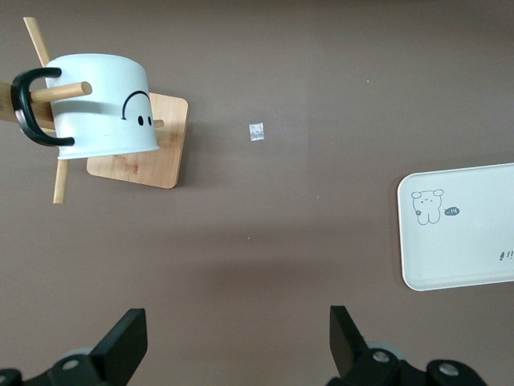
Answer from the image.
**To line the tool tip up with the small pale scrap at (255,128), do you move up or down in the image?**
up

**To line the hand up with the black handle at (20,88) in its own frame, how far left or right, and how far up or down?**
left: 173 mm, then up: 138 mm

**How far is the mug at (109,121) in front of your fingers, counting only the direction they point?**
120 mm

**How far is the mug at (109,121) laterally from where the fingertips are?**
left: 122 mm

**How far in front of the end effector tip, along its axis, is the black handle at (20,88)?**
84 mm

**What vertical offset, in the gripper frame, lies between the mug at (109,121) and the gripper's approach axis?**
up: 119 mm

